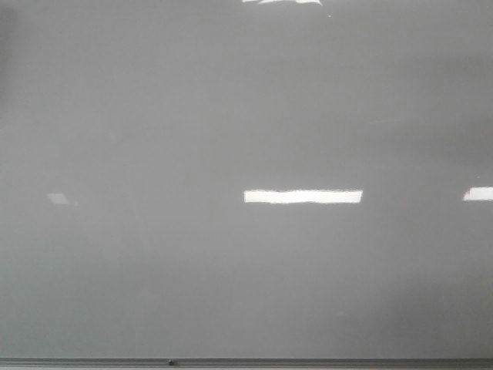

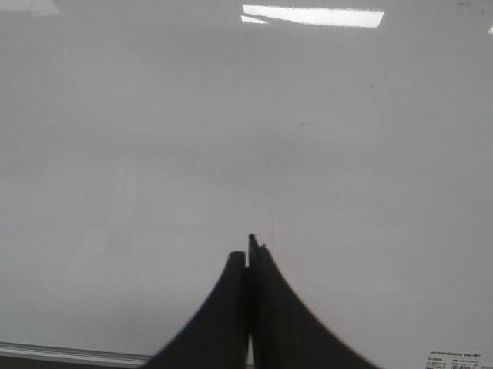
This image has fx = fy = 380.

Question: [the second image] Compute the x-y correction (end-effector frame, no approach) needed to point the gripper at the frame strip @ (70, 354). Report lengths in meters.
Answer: left by 0.176, down by 0.228

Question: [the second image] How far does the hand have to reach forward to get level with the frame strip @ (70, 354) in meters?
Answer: 0.196

